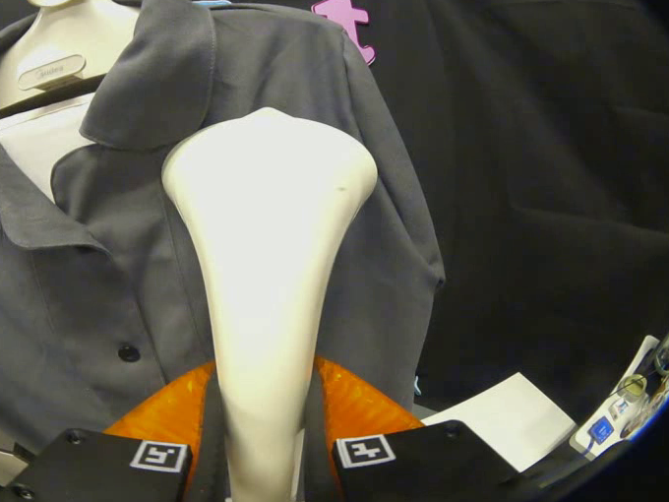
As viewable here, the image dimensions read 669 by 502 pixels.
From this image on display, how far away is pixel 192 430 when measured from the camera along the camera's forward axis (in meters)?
0.075

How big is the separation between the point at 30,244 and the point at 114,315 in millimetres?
70

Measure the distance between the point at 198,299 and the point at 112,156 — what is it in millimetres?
107

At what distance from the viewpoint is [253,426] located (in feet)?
0.325

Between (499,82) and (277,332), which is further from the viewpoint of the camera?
(499,82)

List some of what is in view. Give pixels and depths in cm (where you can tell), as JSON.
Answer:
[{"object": "garment steamer", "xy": [264, 295], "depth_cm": 10.7}, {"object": "cream hanger", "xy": [63, 44]}, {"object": "grey shirt", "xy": [59, 275], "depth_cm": 13.1}]

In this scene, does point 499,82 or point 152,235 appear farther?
point 499,82

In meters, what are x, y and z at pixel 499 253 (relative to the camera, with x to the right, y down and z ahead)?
(0.578, 0.025, 0.989)

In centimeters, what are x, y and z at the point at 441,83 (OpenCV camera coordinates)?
(45.4, -70.5, 100.5)

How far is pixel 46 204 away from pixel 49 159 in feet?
0.100

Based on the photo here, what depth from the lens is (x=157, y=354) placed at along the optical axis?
0.160 metres

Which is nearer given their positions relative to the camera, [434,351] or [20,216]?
[20,216]

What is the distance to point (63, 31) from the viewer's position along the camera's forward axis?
9.7 centimetres

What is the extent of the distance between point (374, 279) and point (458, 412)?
0.867 meters

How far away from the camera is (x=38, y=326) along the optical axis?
0.417 feet

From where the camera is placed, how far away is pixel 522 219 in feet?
2.985

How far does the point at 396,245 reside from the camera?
20.3cm

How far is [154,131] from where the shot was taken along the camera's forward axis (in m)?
0.137
